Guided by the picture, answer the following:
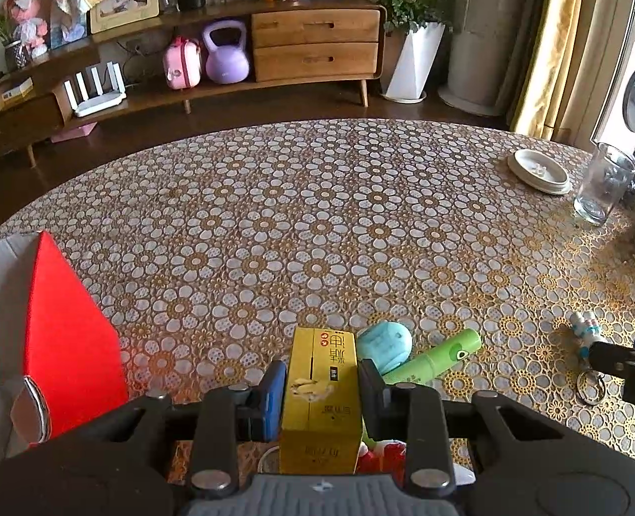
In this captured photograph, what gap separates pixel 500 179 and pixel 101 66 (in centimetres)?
166.0

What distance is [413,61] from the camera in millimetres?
1422

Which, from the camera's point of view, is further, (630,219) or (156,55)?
(156,55)

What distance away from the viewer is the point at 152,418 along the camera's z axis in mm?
79

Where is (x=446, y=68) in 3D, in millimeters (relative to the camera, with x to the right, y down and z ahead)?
(651, -975, 1654)

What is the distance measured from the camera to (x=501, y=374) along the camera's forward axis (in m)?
0.222

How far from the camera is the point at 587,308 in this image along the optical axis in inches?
10.12

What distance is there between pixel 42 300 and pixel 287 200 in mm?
238

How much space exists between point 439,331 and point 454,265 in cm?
6.6

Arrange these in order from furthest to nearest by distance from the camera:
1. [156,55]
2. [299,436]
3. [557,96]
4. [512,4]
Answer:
[156,55], [557,96], [512,4], [299,436]

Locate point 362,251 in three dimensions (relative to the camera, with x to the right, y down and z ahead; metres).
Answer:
(0.036, -0.006, 0.299)

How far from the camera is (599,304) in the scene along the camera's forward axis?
0.260 meters

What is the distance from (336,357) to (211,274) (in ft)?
0.540

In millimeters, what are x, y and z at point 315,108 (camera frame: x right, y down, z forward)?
(-11, -653, 1548)

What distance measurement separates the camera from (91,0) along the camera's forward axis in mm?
1087

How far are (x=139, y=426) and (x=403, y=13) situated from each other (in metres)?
1.595

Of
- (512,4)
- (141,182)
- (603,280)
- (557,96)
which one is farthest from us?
(557,96)

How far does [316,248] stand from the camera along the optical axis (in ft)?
0.990

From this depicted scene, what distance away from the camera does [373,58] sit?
1388 millimetres

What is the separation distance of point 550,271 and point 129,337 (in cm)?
34.8

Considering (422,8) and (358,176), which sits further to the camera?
(422,8)

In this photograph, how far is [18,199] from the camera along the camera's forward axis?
1217 millimetres

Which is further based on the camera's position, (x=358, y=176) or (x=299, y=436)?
(x=358, y=176)
